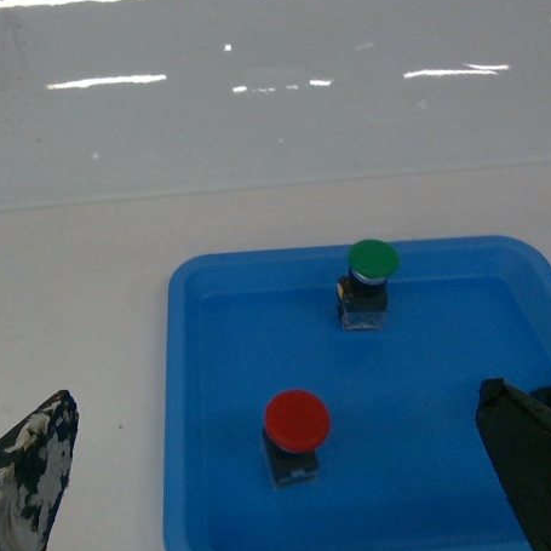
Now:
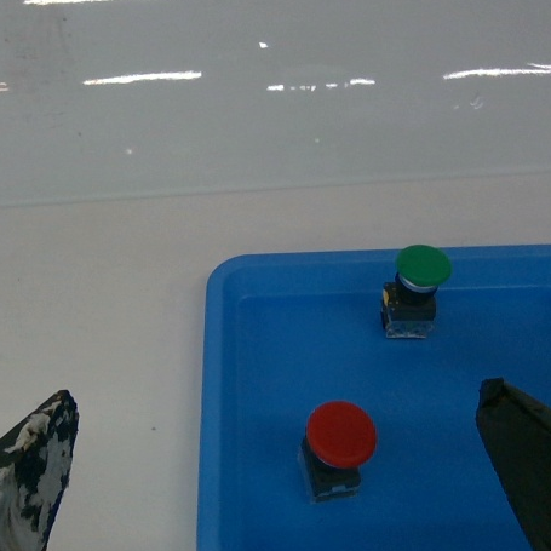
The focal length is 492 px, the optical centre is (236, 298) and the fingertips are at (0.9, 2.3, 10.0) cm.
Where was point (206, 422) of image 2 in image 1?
[170, 417]
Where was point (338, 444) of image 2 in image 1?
[295, 431]
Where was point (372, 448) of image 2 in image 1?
[326, 432]
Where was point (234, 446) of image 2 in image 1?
[198, 439]
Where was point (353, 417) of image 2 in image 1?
[307, 403]
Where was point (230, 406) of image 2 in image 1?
[194, 401]
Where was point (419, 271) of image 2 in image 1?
[370, 265]
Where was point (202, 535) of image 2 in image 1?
[169, 527]
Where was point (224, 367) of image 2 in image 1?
[187, 364]
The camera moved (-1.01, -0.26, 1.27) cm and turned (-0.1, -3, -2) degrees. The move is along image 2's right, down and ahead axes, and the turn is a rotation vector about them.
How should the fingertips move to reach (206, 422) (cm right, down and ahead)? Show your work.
In image 1: (170, 417)
Lens distortion: small
Without the rotation = (170, 417) rotated by (0.1, 3, 2) degrees = (192, 413)
Disparity in x = 192 - 206 = -14 px
Pixels from centre = 192 - 236 = -44 px
Depth = (focal length * move right - pixels from centre * move ahead) / disparity = (492 * (-1.01) - (-44) * 1.27) / (-14) = (-496.92 - (-55.88)) / (-14) = -441.04 / (-14) = 31.5 cm
Right of the camera = (x - centre x) * depth / focal length = (206 - 236) * 31.5 / 492 = -1.9 cm
Down from the camera = (y - centre y) * depth / focal length = (422 - 298) * 31.5 / 492 = 7.9 cm
Offset = (right, down, depth) - fingertips = (-1.9, 7.9, 31.5) - (0.9, 2.3, 10.0) = (-2.8, 5.6, 21.5) cm
Between the fingers? no
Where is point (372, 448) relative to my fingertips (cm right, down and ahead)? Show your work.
In image 1: (326, 432)
Lens distortion: small
Without the rotation = (326, 432) rotated by (0.1, 3, 2) degrees = (348, 436)
Disparity in x = 348 - 372 = -24 px
Pixels from centre = 348 - 236 = 112 px
Depth = (focal length * move right - pixels from centre * move ahead) / disparity = (492 * (-1.01) - 112 * 1.27) / (-24) = (-496.92 - 142.24) / (-24) = -639.16 / (-24) = 26.6 cm
Right of the camera = (x - centre x) * depth / focal length = (372 - 236) * 26.6 / 492 = 7.4 cm
Down from the camera = (y - centre y) * depth / focal length = (448 - 298) * 26.6 / 492 = 8.1 cm
Offset = (right, down, depth) - fingertips = (7.4, 8.1, 26.6) - (0.9, 2.3, 10.0) = (6.5, 5.8, 16.6) cm
Between the fingers? no
